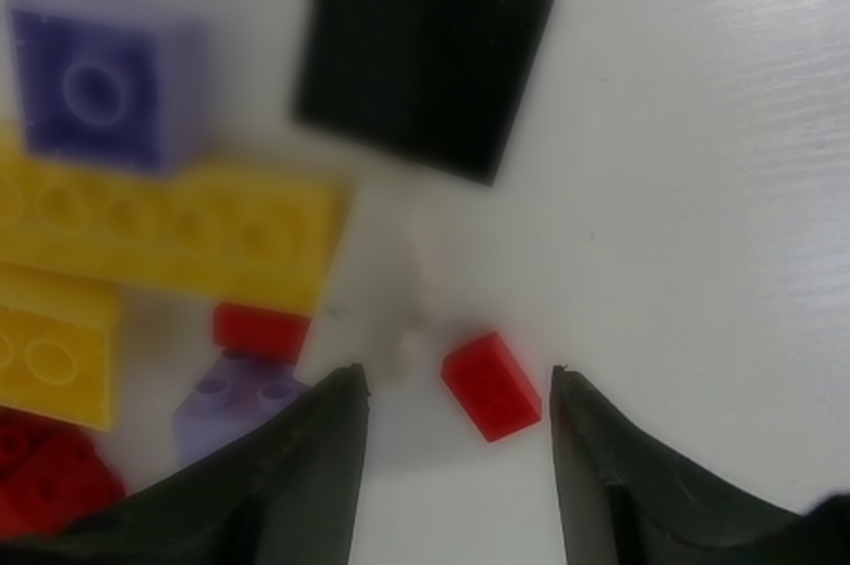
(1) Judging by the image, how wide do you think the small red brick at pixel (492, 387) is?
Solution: 1.8 centimeters.
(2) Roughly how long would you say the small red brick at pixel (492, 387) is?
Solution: 2.6 centimeters.
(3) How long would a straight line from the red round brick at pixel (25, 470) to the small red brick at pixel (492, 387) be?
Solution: 12.6 centimeters.
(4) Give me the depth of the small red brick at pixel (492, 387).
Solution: 18.2 centimeters.
